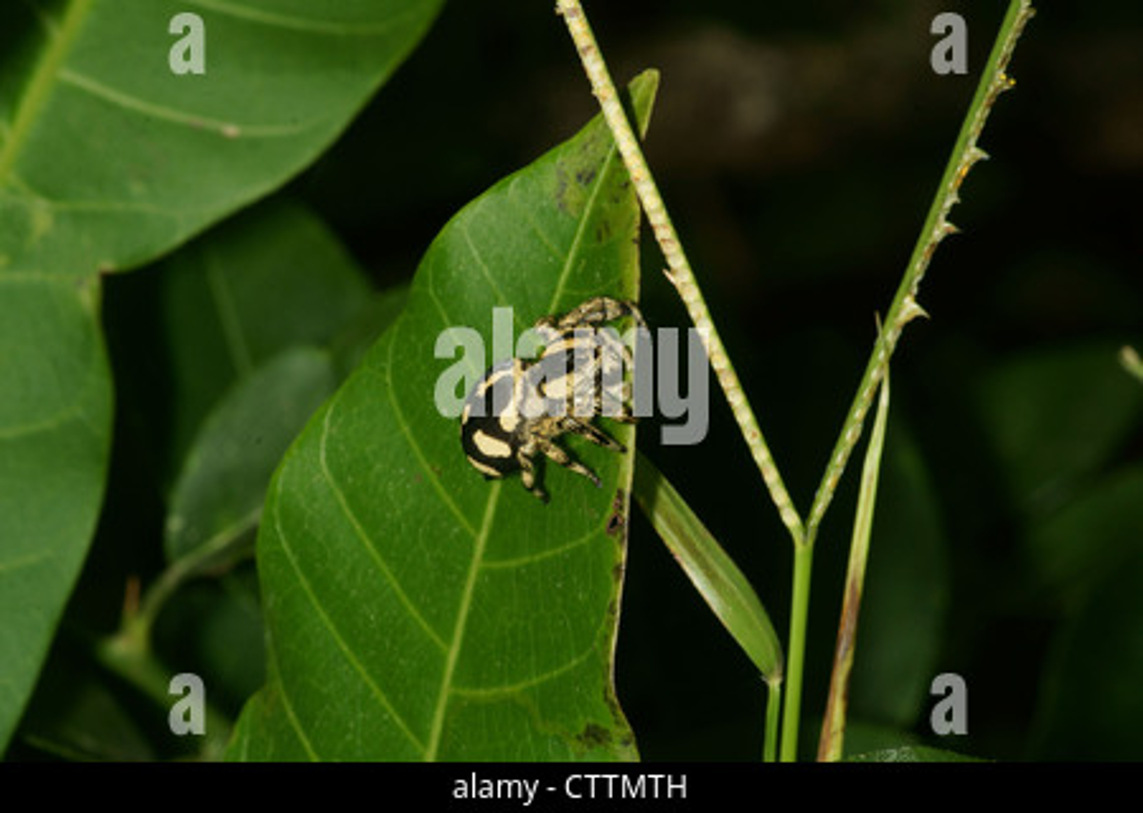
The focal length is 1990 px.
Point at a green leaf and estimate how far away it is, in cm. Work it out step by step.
Pixel: (448, 542)
Endpoints: (387, 755), (641, 80)
Size in the image = sqrt((641 - 387)^2 + (755 - 80)^2) = 721 px
True size: about 3.5 cm
Distance = focal length * true size / size in the image = 1990 * 3.5 / 721 = 9.7 cm
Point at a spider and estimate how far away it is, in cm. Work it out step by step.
Pixel: (549, 397)
Endpoints: (478, 471), (636, 308)
Size in the image = sqrt((636 - 478)^2 + (471 - 308)^2) = 227 px
True size: about 1.1 cm
Distance = focal length * true size / size in the image = 1990 * 1.1 / 227 = 9.6 cm
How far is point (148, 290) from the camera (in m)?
0.131
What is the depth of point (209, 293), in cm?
13.0
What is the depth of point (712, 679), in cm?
12.9
